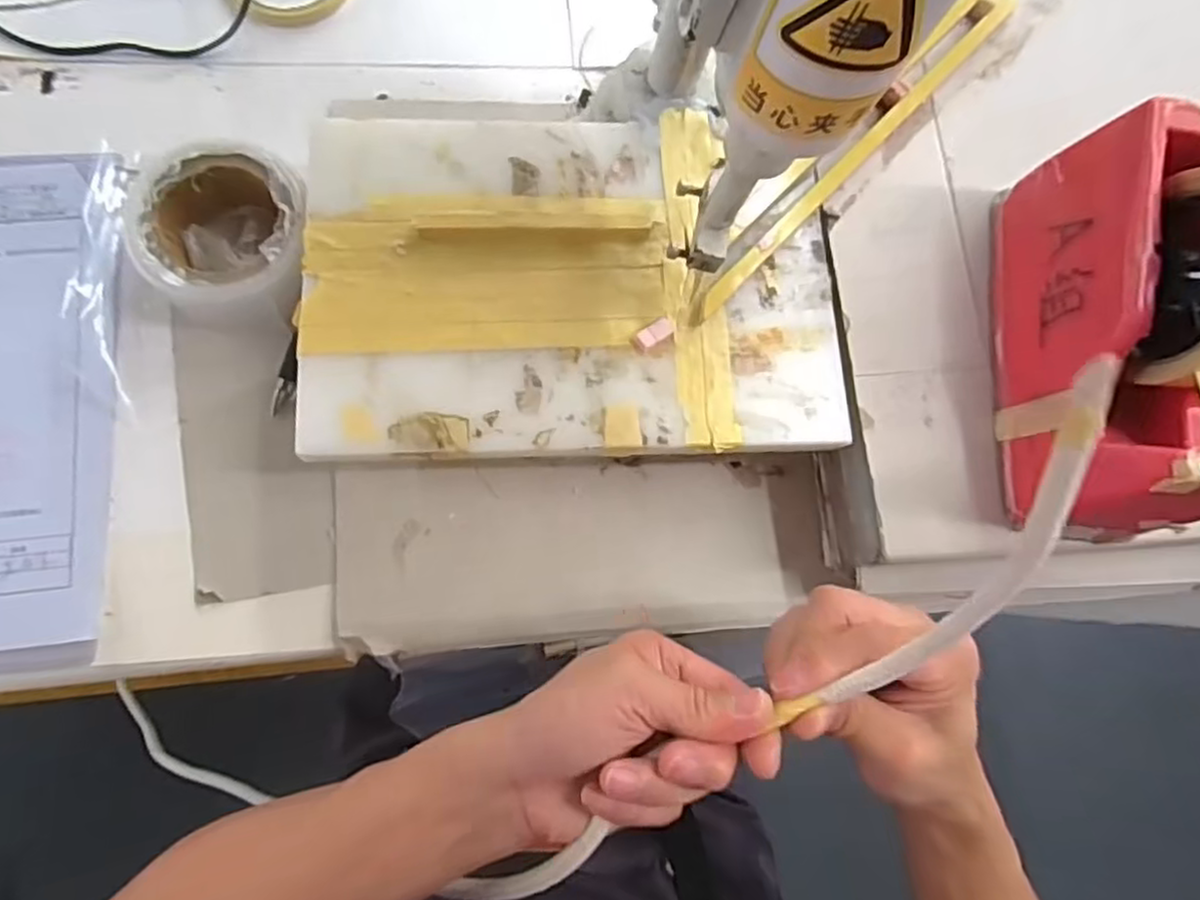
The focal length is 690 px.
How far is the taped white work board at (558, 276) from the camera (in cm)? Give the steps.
Edges: (297, 310), (836, 310)
Real span ~ 30.1 cm
Apparent span = 836 - 297 = 539 px
Depth = focal length * real span / apparent span = 690 * 30.1 / 539 = 38.5 cm
